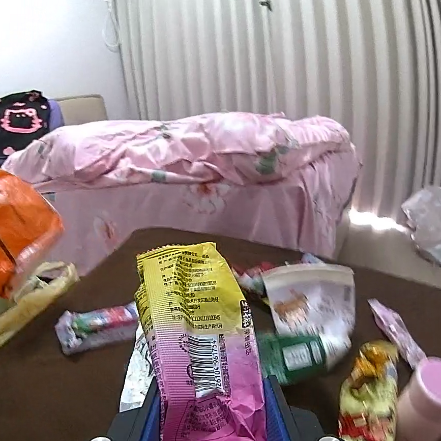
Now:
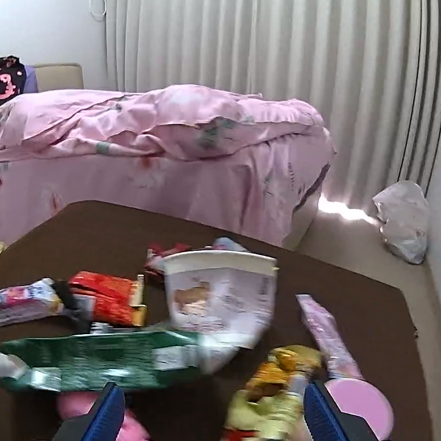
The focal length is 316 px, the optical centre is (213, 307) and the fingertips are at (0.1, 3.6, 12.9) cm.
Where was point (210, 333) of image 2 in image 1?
[317, 336]
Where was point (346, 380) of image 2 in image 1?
[433, 361]
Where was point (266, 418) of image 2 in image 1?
[372, 402]
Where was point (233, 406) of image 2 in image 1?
[341, 395]
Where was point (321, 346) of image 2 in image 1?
[396, 342]
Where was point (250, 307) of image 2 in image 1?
[338, 313]
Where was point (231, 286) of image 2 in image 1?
[322, 295]
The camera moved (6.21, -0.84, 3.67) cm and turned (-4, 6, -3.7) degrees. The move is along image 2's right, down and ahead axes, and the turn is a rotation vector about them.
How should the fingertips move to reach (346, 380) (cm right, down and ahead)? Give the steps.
Same point in image 1: (433, 361)
Lens distortion: too large to triangulate
Depth ≈ 18.3 cm
Right of the camera ≈ 8.4 cm
Down from the camera ≈ 4.6 cm
Offset = (right, down, depth) − fingertips = (8.4, 4.6, 18.3) − (0.1, 3.6, 12.9) = (8.3, 1.0, 5.4) cm
Would the fingertips close on that exact spot? no
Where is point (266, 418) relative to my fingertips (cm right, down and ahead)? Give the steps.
Same point in image 1: (372, 402)
Lens distortion: too large to triangulate
Depth ≈ 19.8 cm
Right of the camera ≈ 3.5 cm
Down from the camera ≈ 7.3 cm
Offset = (right, down, depth) − fingertips = (3.5, 7.3, 19.8) − (0.1, 3.6, 12.9) = (3.4, 3.7, 6.9) cm
Would the fingertips close on that exact spot? no
